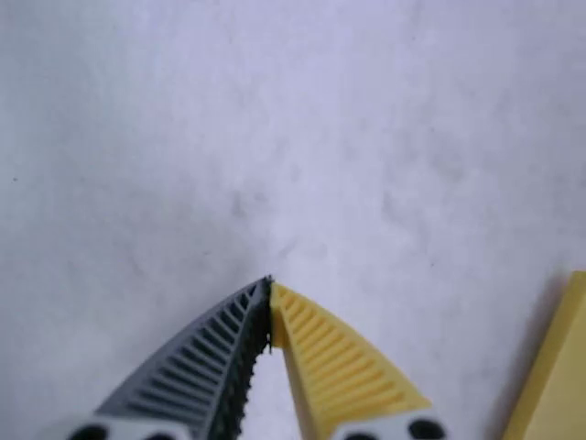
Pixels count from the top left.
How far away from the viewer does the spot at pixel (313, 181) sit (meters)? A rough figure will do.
0.14m.
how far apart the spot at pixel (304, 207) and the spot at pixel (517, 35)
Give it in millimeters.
91mm.
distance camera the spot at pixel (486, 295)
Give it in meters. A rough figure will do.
0.14m.
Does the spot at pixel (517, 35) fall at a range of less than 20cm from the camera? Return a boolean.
True
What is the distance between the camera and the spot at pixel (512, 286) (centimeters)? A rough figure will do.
14cm.
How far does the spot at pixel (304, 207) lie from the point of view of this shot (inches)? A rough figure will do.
6in.
